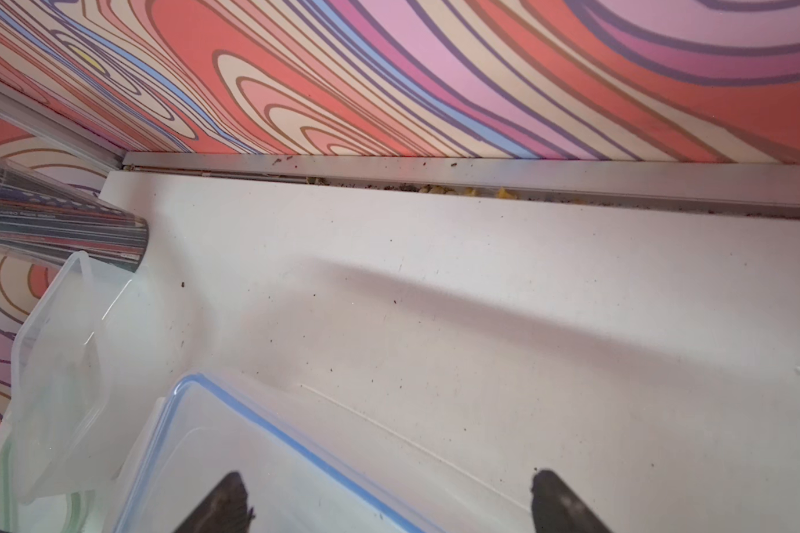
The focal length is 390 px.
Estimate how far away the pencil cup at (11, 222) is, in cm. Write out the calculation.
True span ≈ 8.2 cm
Endpoints: (4, 253), (26, 169)
Span in the image = √((26 − 4)² + (253 − 169)²) = 87 px
Depth = focal length × true span ÷ span in the image = 390 × 8.2 ÷ 87 = 36.8 cm
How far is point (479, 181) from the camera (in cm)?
27.4
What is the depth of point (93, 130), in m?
0.59
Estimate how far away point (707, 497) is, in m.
0.16
